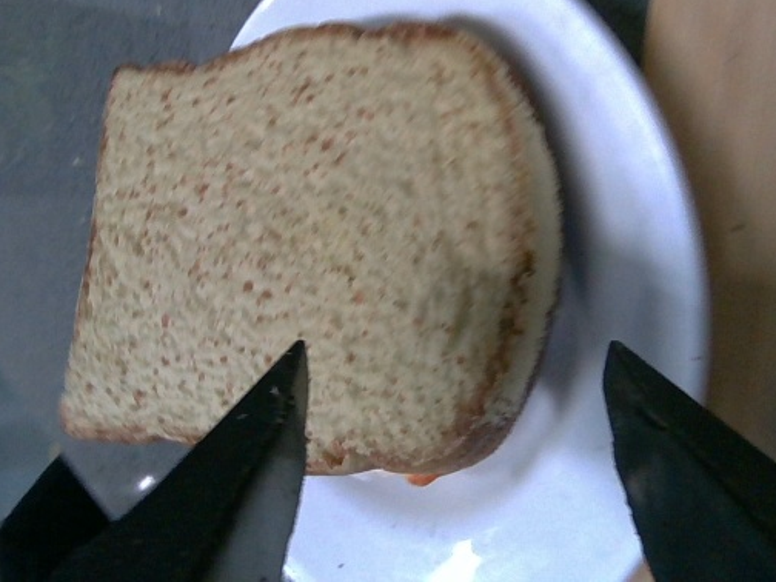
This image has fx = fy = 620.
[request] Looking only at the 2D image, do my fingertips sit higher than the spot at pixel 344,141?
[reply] No
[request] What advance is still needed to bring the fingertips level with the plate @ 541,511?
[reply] 0.6 cm
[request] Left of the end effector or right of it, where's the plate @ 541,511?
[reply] Right
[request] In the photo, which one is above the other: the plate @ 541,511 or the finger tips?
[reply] The finger tips
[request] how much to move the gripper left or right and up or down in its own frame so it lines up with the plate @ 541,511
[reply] 2.4 cm right / 4.9 cm down
